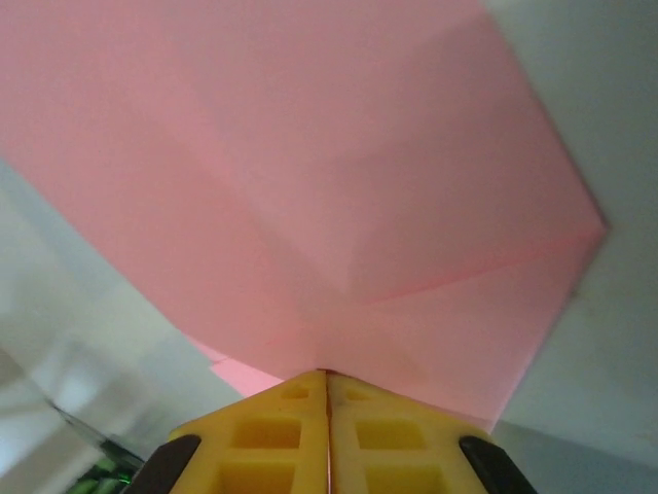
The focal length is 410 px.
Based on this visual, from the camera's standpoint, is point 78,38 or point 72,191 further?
point 72,191

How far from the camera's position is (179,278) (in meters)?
0.11

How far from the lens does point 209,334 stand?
0.12 m

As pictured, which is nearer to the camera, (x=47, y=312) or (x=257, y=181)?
(x=257, y=181)

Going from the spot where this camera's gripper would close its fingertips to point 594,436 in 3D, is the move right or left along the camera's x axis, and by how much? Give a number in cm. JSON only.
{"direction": "right", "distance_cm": 3.9}

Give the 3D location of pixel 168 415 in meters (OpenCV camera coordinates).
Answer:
(-0.081, 0.086, 0.206)

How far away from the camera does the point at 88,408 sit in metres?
0.37

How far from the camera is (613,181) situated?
4.1 centimetres

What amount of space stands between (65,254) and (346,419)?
5.42 inches

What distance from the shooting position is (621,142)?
0.04m

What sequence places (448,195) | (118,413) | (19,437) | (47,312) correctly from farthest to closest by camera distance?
(19,437) → (118,413) → (47,312) → (448,195)

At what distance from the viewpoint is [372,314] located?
75mm

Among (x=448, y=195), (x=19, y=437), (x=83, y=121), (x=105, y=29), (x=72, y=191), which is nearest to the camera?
(x=448, y=195)

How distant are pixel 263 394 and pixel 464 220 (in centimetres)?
5.1

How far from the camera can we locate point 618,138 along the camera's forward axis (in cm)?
3.9

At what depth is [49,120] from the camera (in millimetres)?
103

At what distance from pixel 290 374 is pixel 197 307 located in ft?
0.11

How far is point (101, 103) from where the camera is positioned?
0.09 meters

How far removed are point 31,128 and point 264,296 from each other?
0.272 ft

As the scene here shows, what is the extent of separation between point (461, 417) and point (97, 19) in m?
0.10

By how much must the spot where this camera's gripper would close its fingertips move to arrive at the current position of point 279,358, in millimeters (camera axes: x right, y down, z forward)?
(-14, -5, 11)

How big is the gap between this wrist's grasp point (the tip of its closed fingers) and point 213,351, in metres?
0.05

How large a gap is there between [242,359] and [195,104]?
0.07 m

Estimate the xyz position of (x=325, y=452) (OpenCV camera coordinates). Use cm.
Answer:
(0.0, 3.1, 6.0)

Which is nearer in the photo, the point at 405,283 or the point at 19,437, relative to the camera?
the point at 405,283

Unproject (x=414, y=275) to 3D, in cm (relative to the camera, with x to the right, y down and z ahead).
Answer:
(1.4, 0.4, 6.4)

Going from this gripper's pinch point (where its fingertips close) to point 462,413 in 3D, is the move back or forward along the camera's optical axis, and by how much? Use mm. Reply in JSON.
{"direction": "back", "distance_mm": 18}
